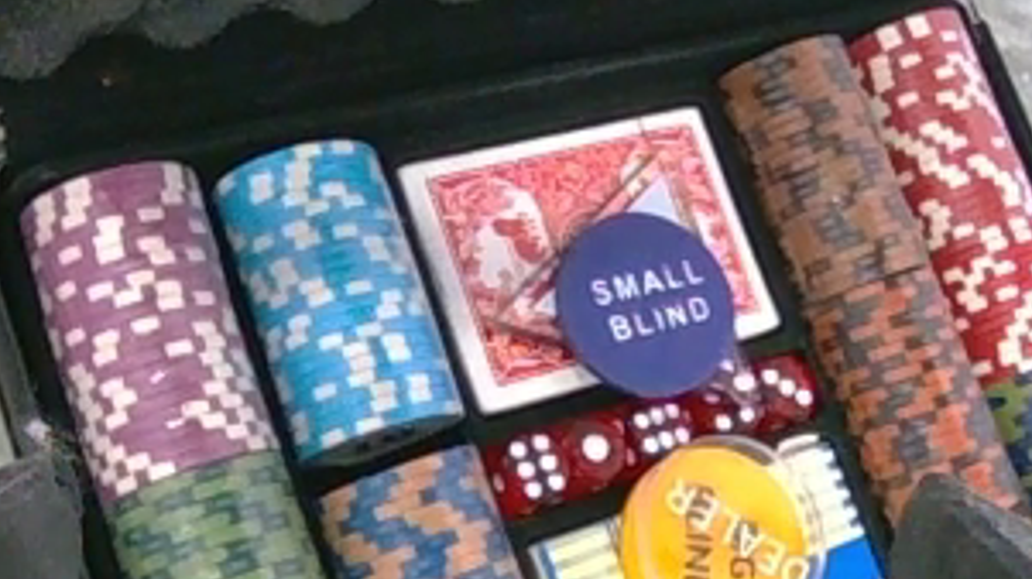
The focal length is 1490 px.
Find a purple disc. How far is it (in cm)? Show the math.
Pixel: (636, 289)
Edges: (646, 214), (646, 395)
Size in pixels = 395 − 214 = 181 px
Actual size ≈ 4.7 cm
Depth = focal length × actual size / size in pixels = 1490 × 4.7 / 181 = 38.7 cm
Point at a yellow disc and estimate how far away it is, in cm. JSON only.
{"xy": [718, 522], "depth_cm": 35.7}
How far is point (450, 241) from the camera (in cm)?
36.6
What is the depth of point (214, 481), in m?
0.305
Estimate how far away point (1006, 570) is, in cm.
11.3
